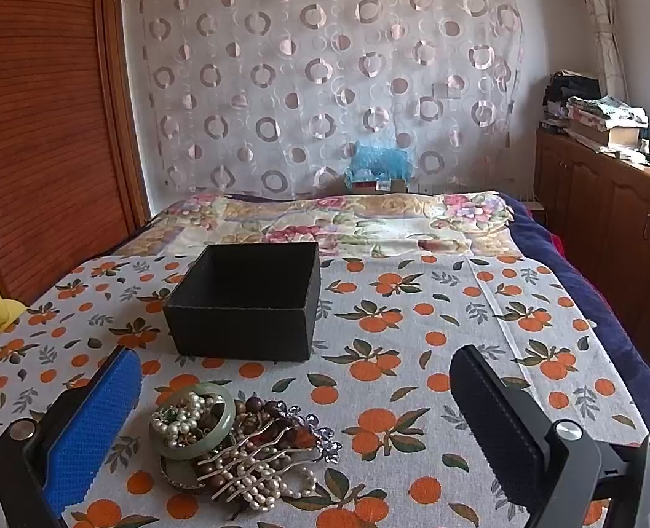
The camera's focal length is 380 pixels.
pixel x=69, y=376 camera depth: 0.30 meters
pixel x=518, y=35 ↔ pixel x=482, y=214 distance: 1.28 meters
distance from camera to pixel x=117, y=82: 1.22 meters
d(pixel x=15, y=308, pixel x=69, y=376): 0.49 meters
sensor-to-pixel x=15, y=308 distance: 0.60 meters
